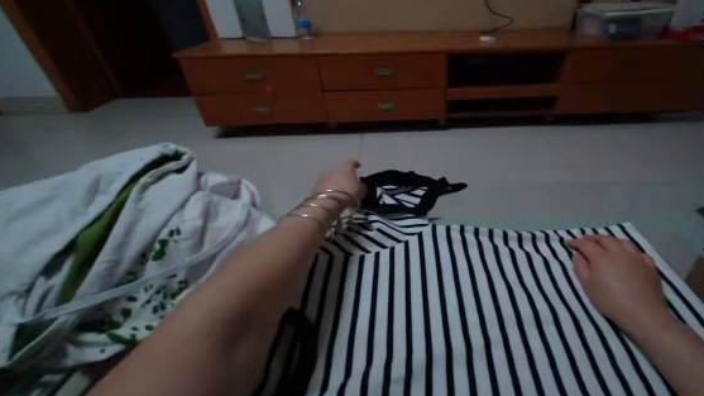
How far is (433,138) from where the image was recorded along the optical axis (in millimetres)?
1885

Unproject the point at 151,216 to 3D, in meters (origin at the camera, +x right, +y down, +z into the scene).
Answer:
(-0.204, 0.021, 0.467)

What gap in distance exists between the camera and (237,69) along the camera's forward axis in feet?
5.390

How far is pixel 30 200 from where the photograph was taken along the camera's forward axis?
1.569 feet

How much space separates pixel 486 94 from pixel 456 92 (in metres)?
0.127

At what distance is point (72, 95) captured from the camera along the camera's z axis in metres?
2.511

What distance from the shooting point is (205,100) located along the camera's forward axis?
1.773 metres

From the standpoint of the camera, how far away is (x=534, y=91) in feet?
5.048

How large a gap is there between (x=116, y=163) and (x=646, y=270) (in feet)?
2.016

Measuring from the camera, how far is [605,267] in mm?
372

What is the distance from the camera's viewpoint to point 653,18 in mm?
1341

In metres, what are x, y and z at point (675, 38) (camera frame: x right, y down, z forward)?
(1.361, -0.888, 1.344)

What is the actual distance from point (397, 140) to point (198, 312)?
5.592 ft

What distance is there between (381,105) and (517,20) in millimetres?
898

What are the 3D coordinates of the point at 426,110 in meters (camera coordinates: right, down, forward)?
(0.324, -0.508, 1.642)

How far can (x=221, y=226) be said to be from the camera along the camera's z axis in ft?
1.640
